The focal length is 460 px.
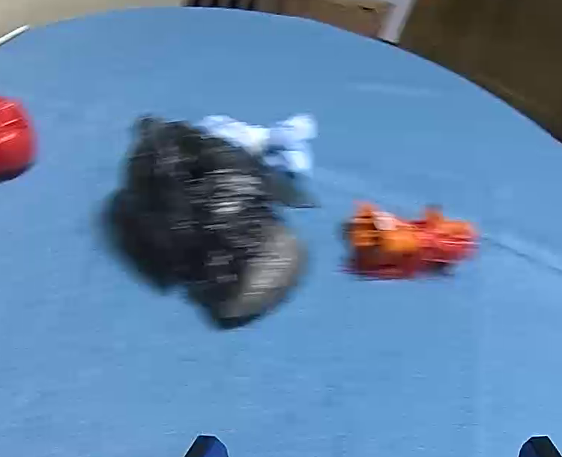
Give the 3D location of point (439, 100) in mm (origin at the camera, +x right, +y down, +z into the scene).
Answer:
(174, -153, 495)

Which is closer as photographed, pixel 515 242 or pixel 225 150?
pixel 225 150

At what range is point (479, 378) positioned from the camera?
0.681 feet

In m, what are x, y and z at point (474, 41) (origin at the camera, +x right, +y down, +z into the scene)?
(1.002, -1.089, 2.258)

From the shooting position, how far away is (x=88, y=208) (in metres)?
0.26

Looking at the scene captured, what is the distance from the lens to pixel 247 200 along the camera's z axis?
220 millimetres

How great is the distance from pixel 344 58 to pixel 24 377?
48.8 cm

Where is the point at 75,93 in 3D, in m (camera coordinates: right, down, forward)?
(-0.188, -0.128, 0.377)

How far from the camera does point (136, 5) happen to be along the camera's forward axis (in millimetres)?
743

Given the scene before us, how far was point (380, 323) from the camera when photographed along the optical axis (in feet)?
0.74

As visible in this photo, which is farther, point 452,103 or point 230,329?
point 452,103

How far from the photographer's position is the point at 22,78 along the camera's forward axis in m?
0.40

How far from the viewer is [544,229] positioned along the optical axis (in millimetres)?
331

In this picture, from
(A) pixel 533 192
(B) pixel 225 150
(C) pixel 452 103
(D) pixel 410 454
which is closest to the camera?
(D) pixel 410 454

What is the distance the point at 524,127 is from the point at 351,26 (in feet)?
5.60

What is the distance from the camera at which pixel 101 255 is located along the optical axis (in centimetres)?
23.5

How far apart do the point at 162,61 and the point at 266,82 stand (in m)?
0.11

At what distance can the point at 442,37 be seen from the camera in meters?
2.32

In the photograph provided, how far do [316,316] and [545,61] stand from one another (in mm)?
2580

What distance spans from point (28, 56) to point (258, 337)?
0.45 m

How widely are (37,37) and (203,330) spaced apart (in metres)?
0.50

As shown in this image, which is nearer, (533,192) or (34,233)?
(34,233)

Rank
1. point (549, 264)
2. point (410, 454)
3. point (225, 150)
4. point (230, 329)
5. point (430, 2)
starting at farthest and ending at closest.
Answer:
point (430, 2)
point (549, 264)
point (225, 150)
point (230, 329)
point (410, 454)
